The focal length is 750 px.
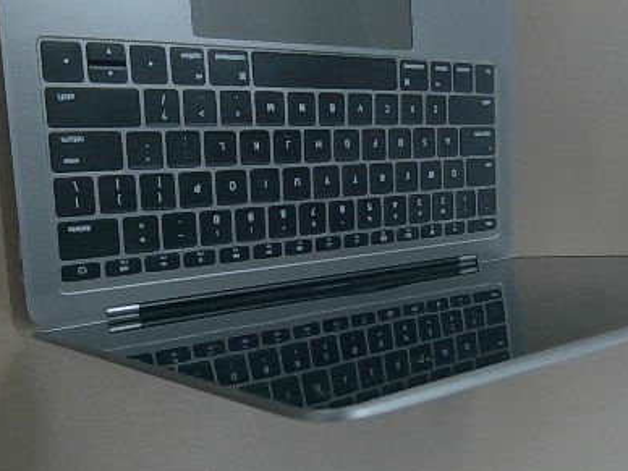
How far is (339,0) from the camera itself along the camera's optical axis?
1.300 feet

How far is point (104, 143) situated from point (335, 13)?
0.14 metres

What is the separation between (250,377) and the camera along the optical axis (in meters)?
0.19

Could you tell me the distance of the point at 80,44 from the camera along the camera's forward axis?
319 mm

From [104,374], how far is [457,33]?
277 mm

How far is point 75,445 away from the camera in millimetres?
331

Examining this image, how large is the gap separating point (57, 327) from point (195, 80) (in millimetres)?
128

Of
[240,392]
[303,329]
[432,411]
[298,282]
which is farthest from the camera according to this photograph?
[432,411]

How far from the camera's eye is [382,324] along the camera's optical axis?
0.855ft

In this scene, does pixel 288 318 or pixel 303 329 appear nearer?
pixel 303 329

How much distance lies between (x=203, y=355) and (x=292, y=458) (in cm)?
19.4

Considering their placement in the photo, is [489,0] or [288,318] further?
[489,0]

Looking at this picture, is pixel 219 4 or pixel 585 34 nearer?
pixel 219 4

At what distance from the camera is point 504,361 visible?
0.18m

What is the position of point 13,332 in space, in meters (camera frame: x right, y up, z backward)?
(-0.127, -0.041, -0.314)

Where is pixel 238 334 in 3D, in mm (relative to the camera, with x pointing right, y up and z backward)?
(-27, -35, -266)

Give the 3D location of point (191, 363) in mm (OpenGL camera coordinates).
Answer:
(-35, -37, -216)

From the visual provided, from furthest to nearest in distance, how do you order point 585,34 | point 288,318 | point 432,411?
point 585,34 > point 432,411 > point 288,318

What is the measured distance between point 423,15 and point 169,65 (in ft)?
0.53

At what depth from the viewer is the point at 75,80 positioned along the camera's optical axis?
317mm

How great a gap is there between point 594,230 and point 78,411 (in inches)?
15.27

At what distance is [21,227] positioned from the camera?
307 mm

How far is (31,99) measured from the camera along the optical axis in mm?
308
